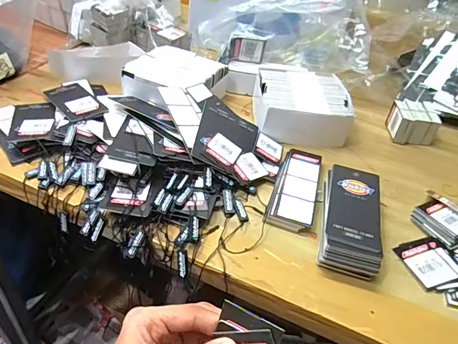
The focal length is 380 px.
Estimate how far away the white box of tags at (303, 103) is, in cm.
52.4
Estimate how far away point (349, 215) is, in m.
0.36
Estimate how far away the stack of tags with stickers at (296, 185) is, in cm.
42.3
